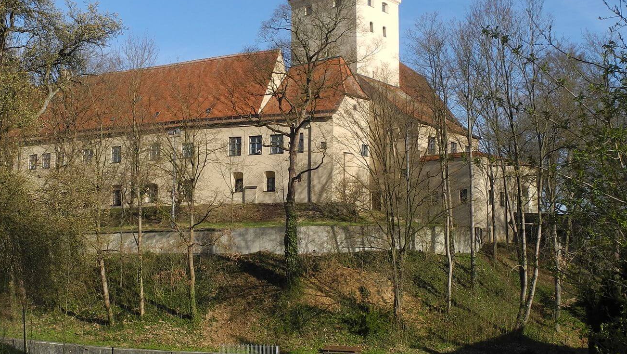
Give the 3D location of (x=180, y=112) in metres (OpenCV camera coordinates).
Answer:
(-7.01, -3.36, 38.96)

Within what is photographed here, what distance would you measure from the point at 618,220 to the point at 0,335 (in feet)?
50.6

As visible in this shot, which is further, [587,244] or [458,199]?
[458,199]

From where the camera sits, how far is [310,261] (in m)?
33.0

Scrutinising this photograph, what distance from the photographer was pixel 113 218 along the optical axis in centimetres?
3900

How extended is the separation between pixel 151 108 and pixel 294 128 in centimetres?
1748

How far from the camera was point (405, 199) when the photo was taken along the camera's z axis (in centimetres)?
3392

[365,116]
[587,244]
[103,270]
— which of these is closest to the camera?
[587,244]

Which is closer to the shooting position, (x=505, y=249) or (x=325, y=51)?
(x=325, y=51)

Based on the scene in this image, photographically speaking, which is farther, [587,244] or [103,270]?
[103,270]

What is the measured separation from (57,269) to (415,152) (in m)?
21.6

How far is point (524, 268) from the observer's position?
30.0m

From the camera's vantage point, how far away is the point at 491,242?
40.6 m

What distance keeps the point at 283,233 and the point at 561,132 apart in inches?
514

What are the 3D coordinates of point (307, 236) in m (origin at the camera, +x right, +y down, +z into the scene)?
(-0.27, 2.65, 33.73)

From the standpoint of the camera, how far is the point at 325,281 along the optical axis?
3192cm

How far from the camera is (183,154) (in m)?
34.4

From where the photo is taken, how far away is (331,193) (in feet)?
137

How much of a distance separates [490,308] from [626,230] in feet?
75.9

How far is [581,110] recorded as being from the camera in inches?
377

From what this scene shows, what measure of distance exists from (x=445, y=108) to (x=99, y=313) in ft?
57.5

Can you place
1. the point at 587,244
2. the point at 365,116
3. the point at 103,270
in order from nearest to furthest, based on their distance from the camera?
the point at 587,244, the point at 103,270, the point at 365,116

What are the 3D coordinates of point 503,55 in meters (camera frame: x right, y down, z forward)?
(8.06, -5.16, 32.17)
